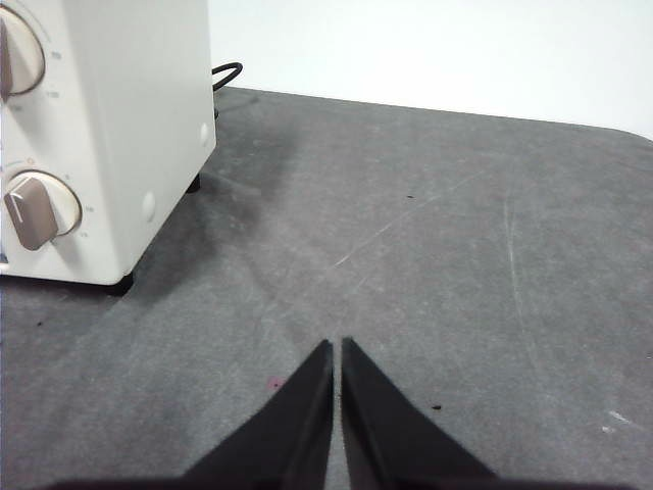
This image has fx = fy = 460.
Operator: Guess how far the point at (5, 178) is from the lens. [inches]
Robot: 8.9 in.
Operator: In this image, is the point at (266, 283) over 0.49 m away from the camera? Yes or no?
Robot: No.
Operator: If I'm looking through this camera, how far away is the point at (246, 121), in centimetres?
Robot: 57.5 cm.
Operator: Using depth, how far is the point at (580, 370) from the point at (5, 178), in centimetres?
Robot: 33.6 cm.
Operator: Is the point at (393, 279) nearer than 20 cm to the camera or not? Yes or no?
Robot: No.
